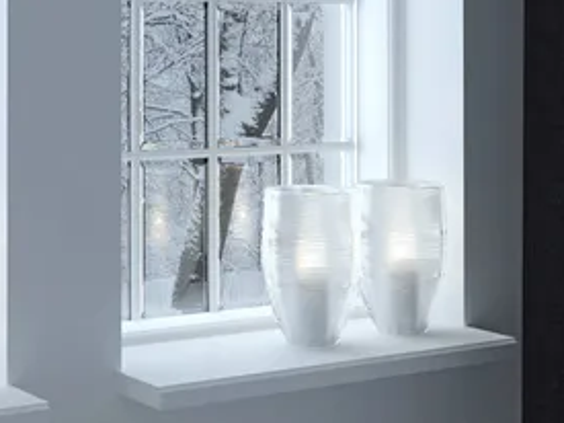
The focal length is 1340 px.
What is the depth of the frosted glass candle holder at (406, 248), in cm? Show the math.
Endpoints: (399, 180), (400, 336)
Real size ≈ 30.2 cm
Size in the image = √((400 - 399)² + (336 - 180)²) = 156 px
Distance = focal length × real size / size in the image = 1340 × 30.2 / 156 = 259.4 cm
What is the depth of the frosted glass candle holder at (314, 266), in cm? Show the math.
Endpoints: (308, 184), (308, 348)
Real size ≈ 30.6 cm
Size in the image = 348 - 184 = 164 px
Distance = focal length × real size / size in the image = 1340 × 30.6 / 164 = 250.0 cm
